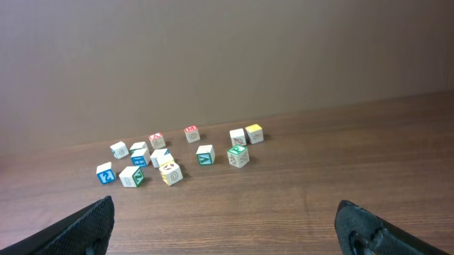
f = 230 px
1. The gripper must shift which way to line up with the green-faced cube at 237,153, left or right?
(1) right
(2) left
1
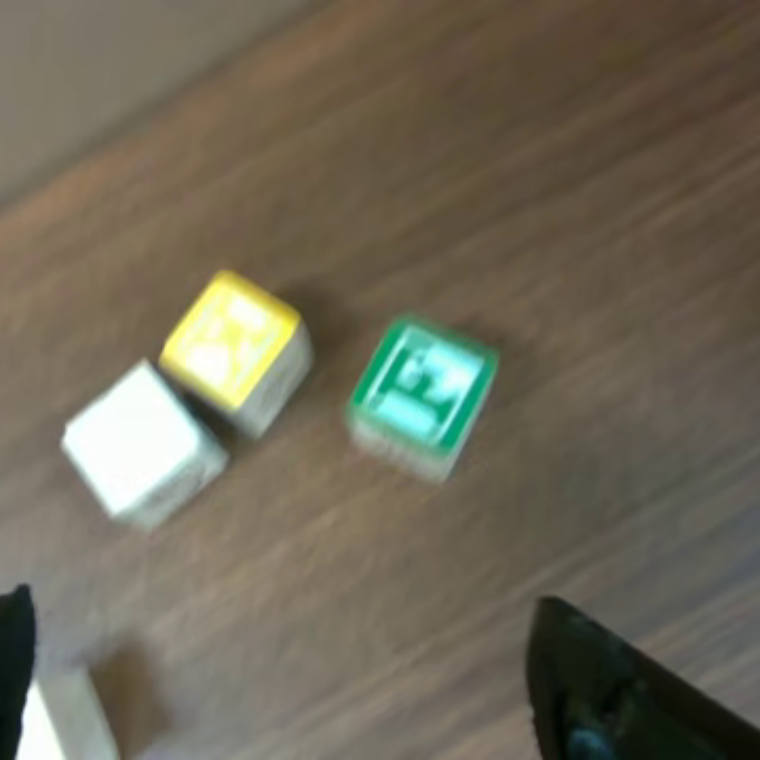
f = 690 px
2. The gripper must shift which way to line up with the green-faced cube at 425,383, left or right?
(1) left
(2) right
2
